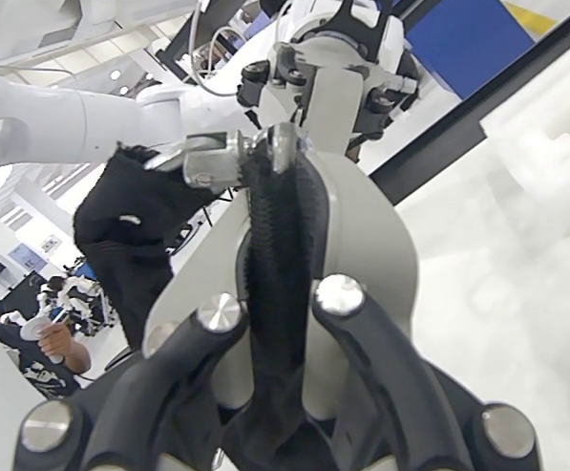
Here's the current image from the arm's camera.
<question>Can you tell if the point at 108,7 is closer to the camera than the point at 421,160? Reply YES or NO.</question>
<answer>NO</answer>
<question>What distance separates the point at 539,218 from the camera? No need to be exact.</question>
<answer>approximately 421 mm</answer>
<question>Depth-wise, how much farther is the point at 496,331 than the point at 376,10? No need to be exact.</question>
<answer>approximately 78 mm</answer>
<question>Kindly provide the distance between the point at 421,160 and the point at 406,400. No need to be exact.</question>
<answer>approximately 1278 mm</answer>
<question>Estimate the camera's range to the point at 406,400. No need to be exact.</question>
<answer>approximately 72 mm</answer>
